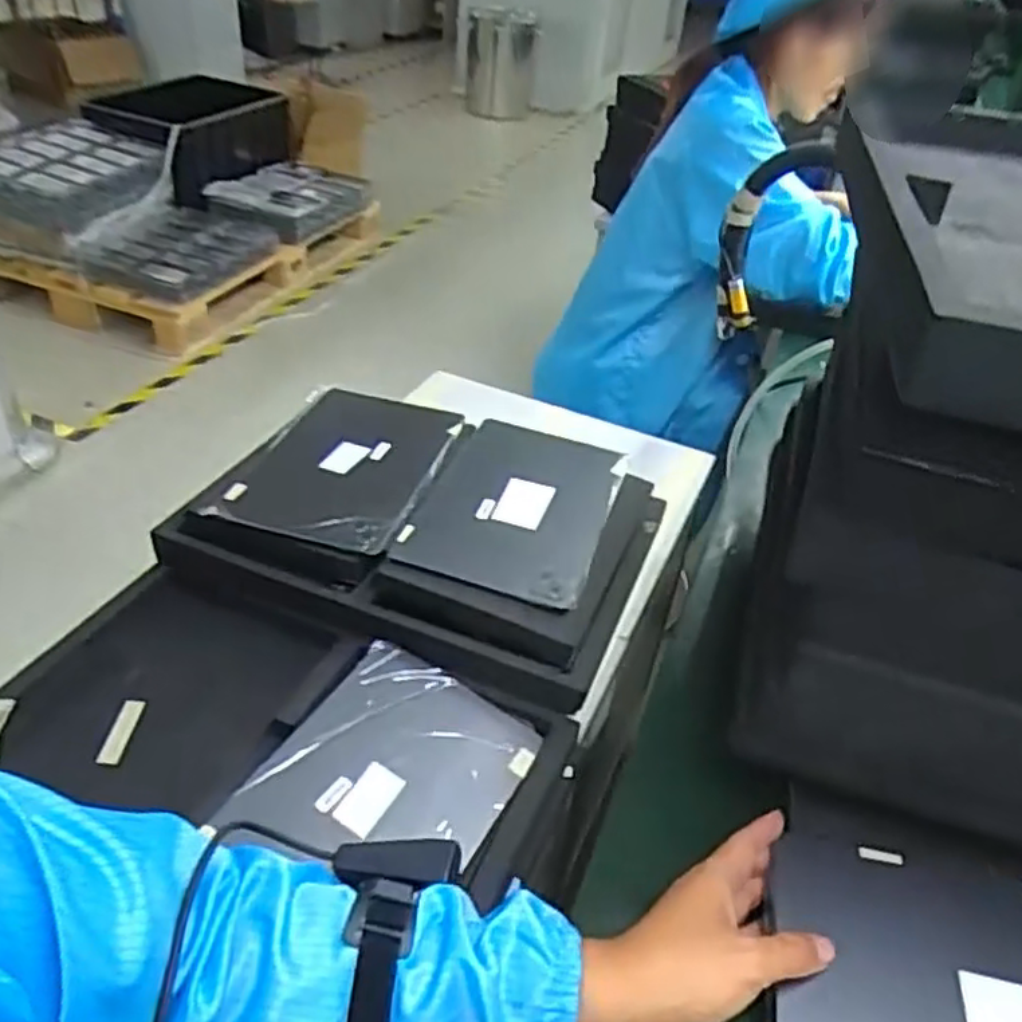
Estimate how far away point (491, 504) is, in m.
0.837
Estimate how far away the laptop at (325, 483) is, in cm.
87.3
